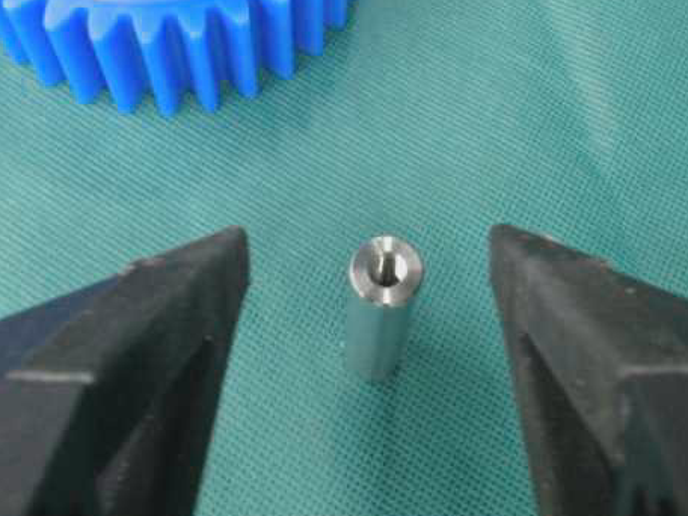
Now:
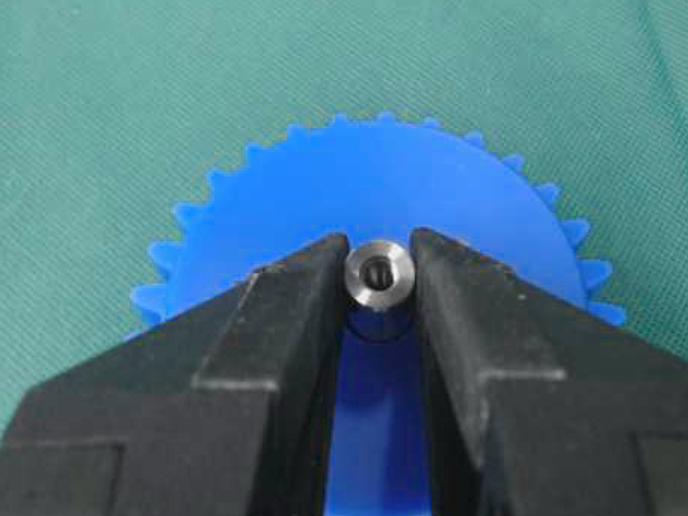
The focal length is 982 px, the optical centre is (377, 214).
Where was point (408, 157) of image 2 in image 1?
out of view
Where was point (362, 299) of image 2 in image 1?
moved
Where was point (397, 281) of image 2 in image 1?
moved
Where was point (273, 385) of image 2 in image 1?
on the gripper
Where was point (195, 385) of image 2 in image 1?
on the gripper
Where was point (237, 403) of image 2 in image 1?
on the gripper
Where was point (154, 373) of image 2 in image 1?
on the gripper
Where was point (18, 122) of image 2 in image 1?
out of view
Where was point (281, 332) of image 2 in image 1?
on the gripper
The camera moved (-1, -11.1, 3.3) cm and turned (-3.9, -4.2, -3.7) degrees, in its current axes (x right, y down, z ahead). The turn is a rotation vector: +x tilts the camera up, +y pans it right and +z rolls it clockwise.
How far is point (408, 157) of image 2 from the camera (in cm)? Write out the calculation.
In image 1: out of view, so can't triangulate
Estimated depth ≈ 18.0 cm
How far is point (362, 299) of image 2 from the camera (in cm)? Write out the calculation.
In image 1: it moved, so can't triangulate
Estimated depth ≈ 14.6 cm
